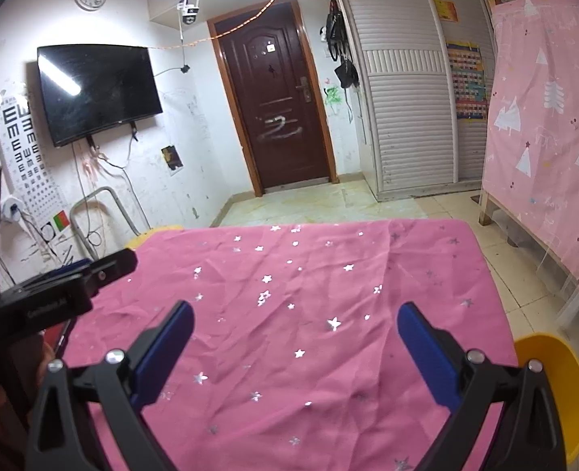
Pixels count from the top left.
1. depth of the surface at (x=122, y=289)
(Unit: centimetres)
It's roughly 32.8 centimetres from the lens.
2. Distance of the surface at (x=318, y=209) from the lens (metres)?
I'd estimate 2.096 metres.
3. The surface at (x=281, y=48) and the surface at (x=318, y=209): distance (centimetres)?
Straight line: 161.4 centimetres.
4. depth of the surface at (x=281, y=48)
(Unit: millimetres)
It's roughly 1895 millimetres from the lens.
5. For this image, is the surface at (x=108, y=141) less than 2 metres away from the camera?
Yep
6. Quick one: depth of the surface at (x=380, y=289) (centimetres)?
22.6 centimetres or so.
